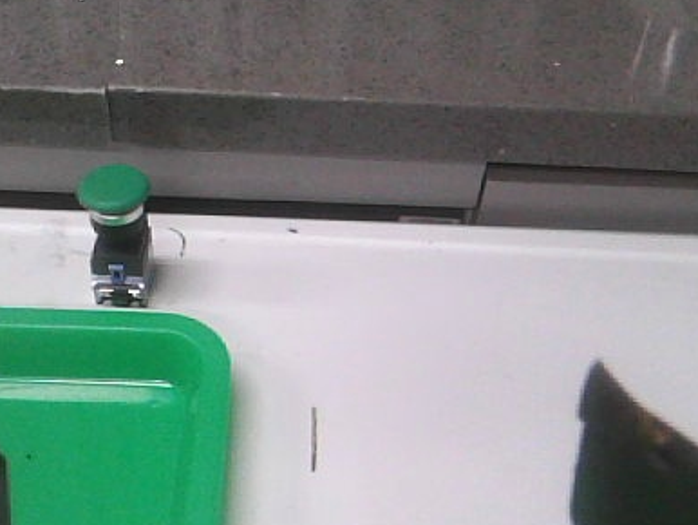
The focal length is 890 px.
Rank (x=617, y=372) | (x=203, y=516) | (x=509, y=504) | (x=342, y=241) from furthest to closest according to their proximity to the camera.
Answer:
(x=342, y=241), (x=617, y=372), (x=509, y=504), (x=203, y=516)

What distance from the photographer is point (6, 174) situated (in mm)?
545

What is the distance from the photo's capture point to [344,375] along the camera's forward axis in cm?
47.8

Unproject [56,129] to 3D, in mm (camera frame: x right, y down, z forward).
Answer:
(-171, -78, 508)

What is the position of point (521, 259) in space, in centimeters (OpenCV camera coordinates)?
(10.5, -0.2, 55.8)

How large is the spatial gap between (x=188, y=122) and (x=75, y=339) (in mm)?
145

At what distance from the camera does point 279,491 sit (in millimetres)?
423

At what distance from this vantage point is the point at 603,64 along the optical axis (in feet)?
1.81

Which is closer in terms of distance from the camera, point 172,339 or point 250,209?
point 172,339

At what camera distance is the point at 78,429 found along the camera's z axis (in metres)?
0.43

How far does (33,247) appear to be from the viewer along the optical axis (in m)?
0.53

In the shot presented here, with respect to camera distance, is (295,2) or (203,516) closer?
(203,516)

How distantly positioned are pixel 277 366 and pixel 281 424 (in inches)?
1.49

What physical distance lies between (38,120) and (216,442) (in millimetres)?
225

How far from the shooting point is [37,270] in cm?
51.8

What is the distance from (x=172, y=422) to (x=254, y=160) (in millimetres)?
177

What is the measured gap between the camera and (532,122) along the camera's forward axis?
51.7cm

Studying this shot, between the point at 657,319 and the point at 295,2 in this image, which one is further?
the point at 295,2

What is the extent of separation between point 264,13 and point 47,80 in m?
0.15

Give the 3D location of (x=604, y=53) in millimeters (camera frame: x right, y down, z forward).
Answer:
(156, -129, 562)

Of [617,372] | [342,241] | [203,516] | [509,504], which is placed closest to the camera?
[203,516]

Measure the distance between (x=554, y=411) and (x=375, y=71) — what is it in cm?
21.6

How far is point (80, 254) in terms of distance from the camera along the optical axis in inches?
20.86
